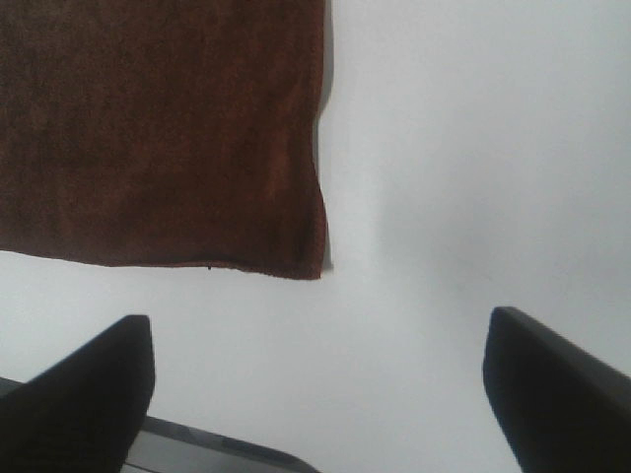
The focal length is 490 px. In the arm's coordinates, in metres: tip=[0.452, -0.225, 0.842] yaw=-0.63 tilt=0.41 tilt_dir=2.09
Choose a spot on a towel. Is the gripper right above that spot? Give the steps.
Towel: pixel (158, 128)
Spot straight below the gripper: (396, 250)
Gap right in the image ≈ -0.120 m
Gap up in the image ≈ 0.049 m
Image right, in the arm's axes = (cos(yaw), sin(yaw)) = (cos(-0.63), sin(-0.63)) = (0.808, -0.589)
Image up, in the arm's axes = (-sin(yaw), cos(yaw)) = (0.589, 0.808)
Move = gap right · image right + gap up · image up = -0.120 · (0.808, -0.589) + 0.049 · (0.589, 0.808) = (-0.068, 0.110) m
New position = tip + move = (0.452, -0.225) + (-0.068, 0.110) = (0.384, -0.115) m
Distance to move = √((-0.068)² + 0.110²) = 0.129 m
Lined up (within 0.02 m)? 0.129 ≥ 0.02, so no
